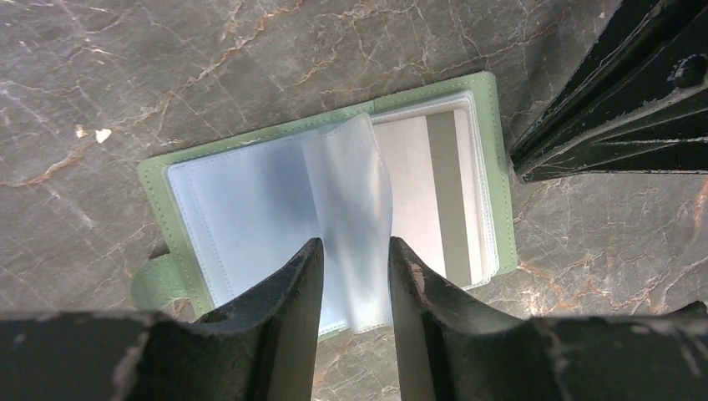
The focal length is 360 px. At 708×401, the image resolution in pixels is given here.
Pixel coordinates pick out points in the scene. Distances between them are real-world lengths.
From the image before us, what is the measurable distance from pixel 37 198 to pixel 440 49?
0.18 meters

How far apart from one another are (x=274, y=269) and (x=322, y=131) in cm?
6.7

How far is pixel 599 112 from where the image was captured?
0.415 feet

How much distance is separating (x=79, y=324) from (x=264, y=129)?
0.417 ft

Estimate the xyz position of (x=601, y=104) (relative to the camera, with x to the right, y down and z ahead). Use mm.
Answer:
(85, -34, 125)

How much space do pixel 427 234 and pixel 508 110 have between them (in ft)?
0.24

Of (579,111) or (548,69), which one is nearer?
(579,111)

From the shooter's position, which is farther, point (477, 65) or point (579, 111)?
point (477, 65)

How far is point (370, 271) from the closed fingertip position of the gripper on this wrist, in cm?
2.5

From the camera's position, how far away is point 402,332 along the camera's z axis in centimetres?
10.4

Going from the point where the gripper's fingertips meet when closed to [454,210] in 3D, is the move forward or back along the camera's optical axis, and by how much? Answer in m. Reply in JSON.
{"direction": "forward", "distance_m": 0.020}

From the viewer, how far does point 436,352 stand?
0.193 feet

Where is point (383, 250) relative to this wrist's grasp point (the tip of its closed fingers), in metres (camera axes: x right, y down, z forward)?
(0.013, 0.004, 0.018)

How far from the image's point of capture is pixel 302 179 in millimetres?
161

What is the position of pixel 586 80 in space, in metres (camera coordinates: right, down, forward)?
(0.084, -0.045, 0.132)

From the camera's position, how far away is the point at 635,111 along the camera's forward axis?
0.11 metres

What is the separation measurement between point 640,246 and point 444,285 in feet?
0.64

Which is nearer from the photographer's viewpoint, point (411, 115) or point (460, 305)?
point (460, 305)

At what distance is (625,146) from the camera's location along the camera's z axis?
141 mm

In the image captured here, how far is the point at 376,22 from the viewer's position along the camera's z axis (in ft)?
0.51

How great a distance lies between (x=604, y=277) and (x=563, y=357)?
0.23 meters

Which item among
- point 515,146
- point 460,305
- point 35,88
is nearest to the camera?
point 460,305

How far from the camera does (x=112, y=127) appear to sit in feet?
0.47

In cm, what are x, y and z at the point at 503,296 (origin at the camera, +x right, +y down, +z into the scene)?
(8.1, 5.4, 20.3)

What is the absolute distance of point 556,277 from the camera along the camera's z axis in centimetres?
20.9

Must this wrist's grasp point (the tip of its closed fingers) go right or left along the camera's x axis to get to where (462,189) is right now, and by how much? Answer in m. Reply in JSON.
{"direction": "right", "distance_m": 0.050}

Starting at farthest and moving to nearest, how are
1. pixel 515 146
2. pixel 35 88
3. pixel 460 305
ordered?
1. pixel 515 146
2. pixel 35 88
3. pixel 460 305
